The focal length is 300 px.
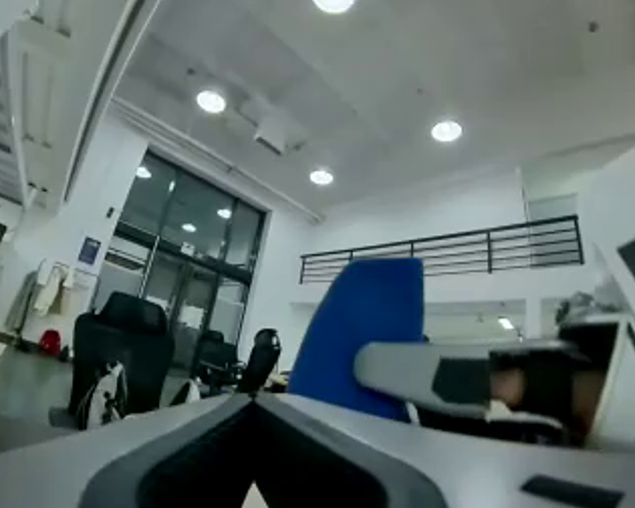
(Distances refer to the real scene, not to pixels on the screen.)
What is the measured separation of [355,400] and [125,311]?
1.438 m

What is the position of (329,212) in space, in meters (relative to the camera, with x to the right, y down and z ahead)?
(0.349, -1.137, 8.457)

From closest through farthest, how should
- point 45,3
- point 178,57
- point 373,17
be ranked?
1. point 45,3
2. point 373,17
3. point 178,57

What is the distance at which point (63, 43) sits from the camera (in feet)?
4.140

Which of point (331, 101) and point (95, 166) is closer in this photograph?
point (95, 166)

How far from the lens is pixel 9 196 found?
135.3cm

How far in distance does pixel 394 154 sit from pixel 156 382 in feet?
21.775

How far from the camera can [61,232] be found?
3.979 meters

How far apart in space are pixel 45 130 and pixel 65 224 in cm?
241.2

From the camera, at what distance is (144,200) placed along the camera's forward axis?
5.448m

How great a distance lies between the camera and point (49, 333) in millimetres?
3643

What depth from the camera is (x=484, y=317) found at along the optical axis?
19.058 feet

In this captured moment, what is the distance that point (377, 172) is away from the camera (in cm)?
734.3

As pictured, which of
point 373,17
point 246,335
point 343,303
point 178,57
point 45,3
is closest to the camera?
point 343,303

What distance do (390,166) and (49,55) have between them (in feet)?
22.275

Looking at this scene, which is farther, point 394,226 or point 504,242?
point 394,226

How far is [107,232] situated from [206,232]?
2265mm

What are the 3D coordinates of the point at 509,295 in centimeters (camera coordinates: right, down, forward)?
(325.1, 68.7, 496.3)

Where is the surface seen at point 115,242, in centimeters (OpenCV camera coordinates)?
(-377.5, -20.7, 494.5)

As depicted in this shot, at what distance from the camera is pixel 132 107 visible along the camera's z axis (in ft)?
15.556

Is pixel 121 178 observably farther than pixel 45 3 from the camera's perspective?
Yes

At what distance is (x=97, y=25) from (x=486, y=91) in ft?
19.564

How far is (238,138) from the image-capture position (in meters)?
6.609
